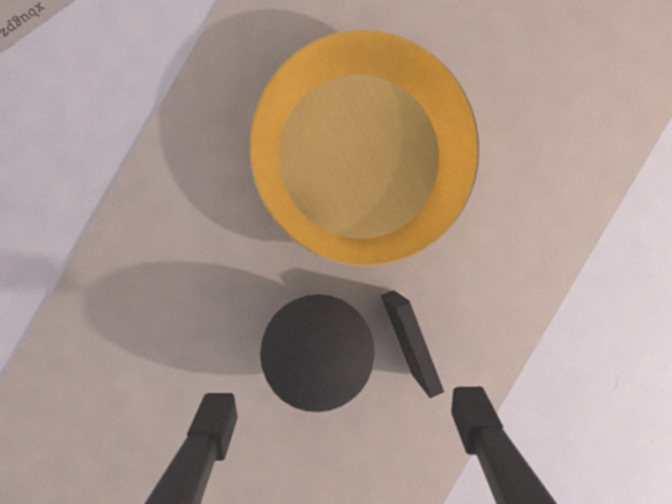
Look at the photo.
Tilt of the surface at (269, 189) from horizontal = 61 deg
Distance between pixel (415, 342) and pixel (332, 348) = 4.9 cm
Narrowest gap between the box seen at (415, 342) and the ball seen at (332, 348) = 1.5 cm
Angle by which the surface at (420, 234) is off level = 60 deg
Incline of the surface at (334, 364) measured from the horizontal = 12 deg
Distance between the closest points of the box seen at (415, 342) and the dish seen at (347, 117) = 1.9 cm
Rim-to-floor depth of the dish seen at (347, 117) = 2.1 cm
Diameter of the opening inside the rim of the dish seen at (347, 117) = 11.3 cm
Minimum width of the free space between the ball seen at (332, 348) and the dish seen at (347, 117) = 1.7 cm
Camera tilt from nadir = 7 deg
